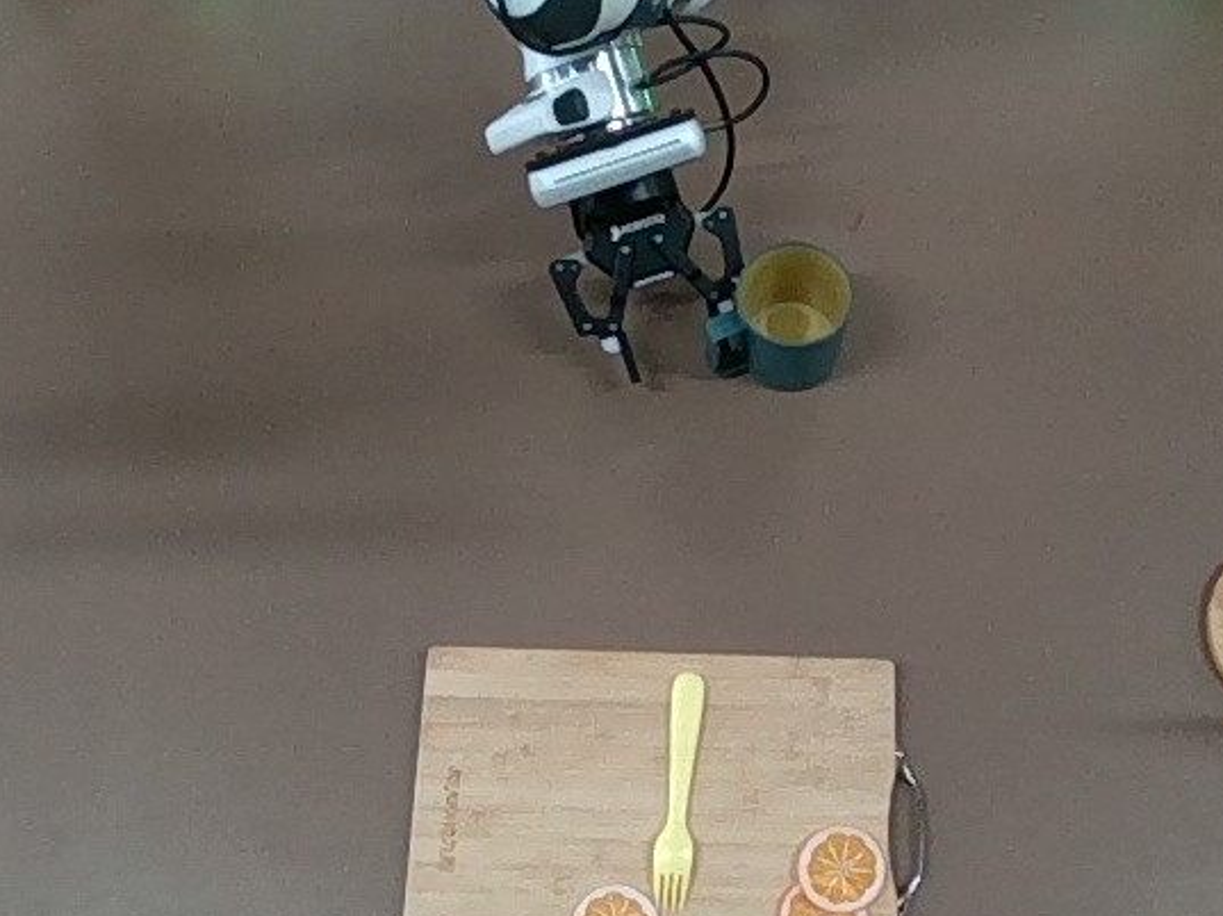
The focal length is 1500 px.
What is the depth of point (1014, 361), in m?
1.153
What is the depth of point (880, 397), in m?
1.144
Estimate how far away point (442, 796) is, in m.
1.029
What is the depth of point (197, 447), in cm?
114.1
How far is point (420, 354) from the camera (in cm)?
116.4
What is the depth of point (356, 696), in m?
1.073
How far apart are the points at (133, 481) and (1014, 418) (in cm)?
66.6
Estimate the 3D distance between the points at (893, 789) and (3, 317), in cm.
77.0
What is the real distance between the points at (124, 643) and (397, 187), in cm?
41.2
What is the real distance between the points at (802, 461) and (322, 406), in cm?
36.9
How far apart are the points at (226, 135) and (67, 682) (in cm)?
45.7
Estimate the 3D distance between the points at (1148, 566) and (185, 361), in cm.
74.3
